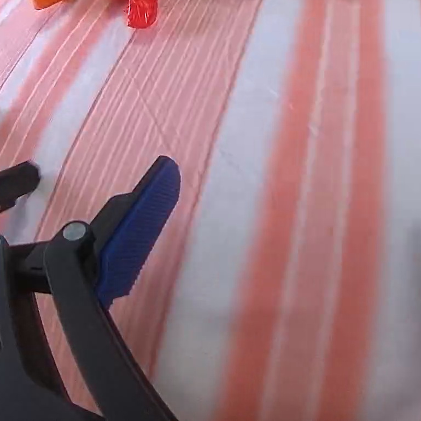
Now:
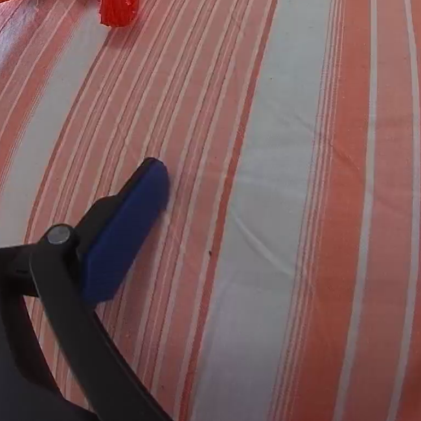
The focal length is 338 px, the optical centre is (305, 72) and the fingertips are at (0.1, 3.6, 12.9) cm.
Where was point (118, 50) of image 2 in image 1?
[139, 47]
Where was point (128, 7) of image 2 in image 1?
[150, 15]
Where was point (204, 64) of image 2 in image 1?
[201, 62]
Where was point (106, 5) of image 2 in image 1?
[133, 13]
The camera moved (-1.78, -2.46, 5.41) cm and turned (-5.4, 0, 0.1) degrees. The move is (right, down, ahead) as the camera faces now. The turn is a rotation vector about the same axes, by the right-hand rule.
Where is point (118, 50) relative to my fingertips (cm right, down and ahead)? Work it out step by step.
In image 1: (139, 47)
Lens distortion: significant, but it mostly cancels in the depth
Without the rotation = (139, 47) rotated by (5.4, 0, -0.1) degrees = (137, 15)
Parallax in y = 15 - 50 = -35 px
Pixels from centre = 15 - 72 = -57 px
Depth = (focal length * move down - pixels from centre * move ahead) / parallax = (338 * (-2.46) - (-57) * 5.41) / (-35) = (-831.48 - (-308.37)) / (-35) = -523.11 / (-35) = 14.9 cm
Right of the camera: about -9.3 cm
Down from the camera: about -1.1 cm
Offset = (right, down, depth) - fingertips = (-9.3, -1.1, 14.9) - (0.1, 3.6, 12.9) = (-9.4, -4.7, 2.0) cm
Would closing now pinch that exact spot? no
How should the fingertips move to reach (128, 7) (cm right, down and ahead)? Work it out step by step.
In image 1: (150, 15)
Lens distortion: significant, but it mostly cancels in the depth
Without the rotation = (150, 15) rotated by (5.4, 0, -0.1) degrees = (147, -18)
Parallax in y = -18 - 7 = -25 px
Pixels from centre = -18 - 72 = -90 px
Depth = (focal length * move down - pixels from centre * move ahead) / parallax = (338 * (-2.46) - (-90) * 5.41) / (-25) = (-831.48 - (-486.9)) / (-25) = -344.58 / (-25) = 13.8 cm
Right of the camera: about -8.2 cm
Down from the camera: about -3.0 cm
Offset = (right, down, depth) - fingertips = (-8.2, -3.0, 13.8) - (0.1, 3.6, 12.9) = (-8.3, -6.6, 0.9) cm
Would closing now pinch that exact spot? no
